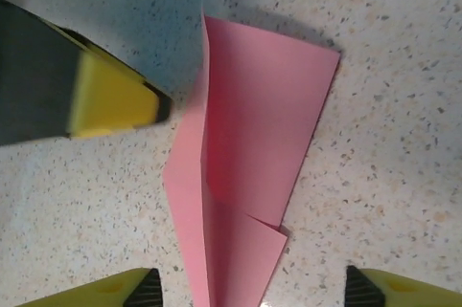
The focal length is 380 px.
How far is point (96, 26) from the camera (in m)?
0.323
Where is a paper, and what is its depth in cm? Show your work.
Position in the image: (261, 89)
Edges: (193, 302), (272, 33)
Span in pixels = sqrt((272 - 193)^2 + (302 - 33)^2) = 280 px
True span ≈ 16.5 cm
Distance = focal length * true span / span in pixels = 380 * 16.5 / 280 = 22.4 cm
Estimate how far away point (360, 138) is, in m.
0.178
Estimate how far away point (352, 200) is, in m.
0.176
